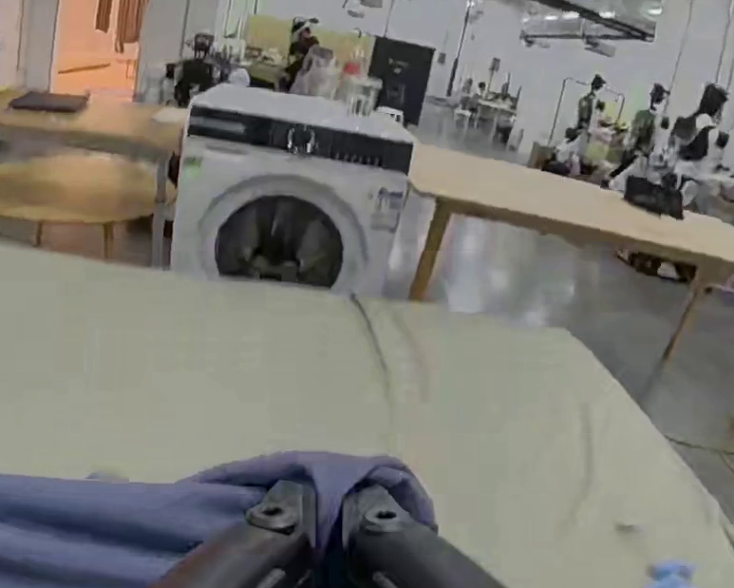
Query: What's the front-to-back distance from point column 385, row 196 to point column 572, row 310, relative to the camera? Tell me briefly.
Result: Close to 1.59 m.
Query: what is distance of point column 253, row 168 to the camera
Answer in a sentence.
Result: Its depth is about 1.29 m.
Query: Find the distance between point column 283, row 161 and the camera. Tell me briefly.
Result: Looks like 1.29 m.
Query: is point column 361, row 320 more distant from the lens than point column 581, row 42
Result: no
Query: What's the camera's distance to point column 252, row 41? Tell me briefly.
Result: Around 6.59 m.
Query: What is the direct line distance between point column 385, row 196 and point column 252, row 41? Tell me briefly.
Result: Looks like 6.29 m.
